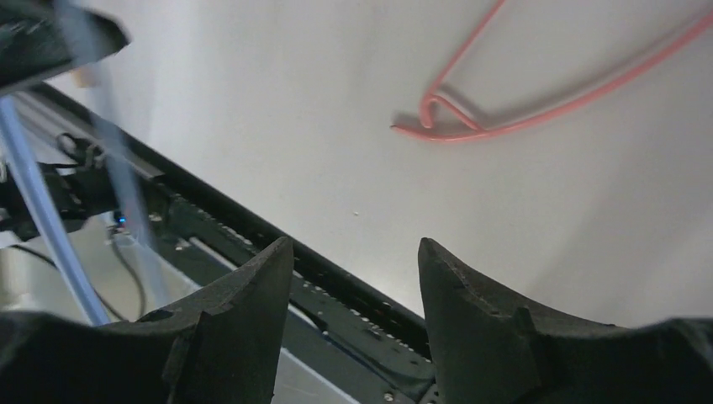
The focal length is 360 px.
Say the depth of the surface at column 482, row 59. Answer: 29.6 centimetres
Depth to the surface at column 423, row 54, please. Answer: 31.4 centimetres
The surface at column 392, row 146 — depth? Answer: 35.0 centimetres
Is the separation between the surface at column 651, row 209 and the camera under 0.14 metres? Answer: No
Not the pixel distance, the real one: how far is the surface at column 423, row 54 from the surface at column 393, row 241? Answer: 18.3 centimetres
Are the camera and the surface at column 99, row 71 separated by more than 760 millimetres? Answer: No
